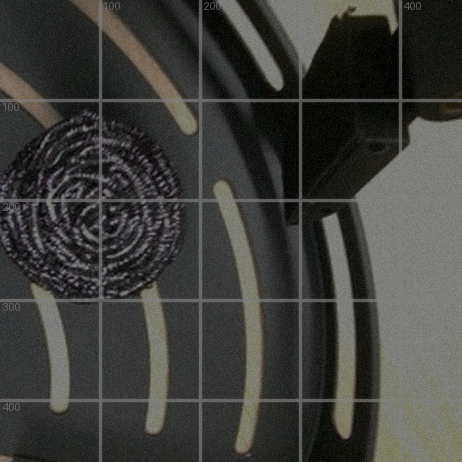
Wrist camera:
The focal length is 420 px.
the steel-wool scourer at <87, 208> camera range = 12.1 cm
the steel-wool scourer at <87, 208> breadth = 5.5 cm
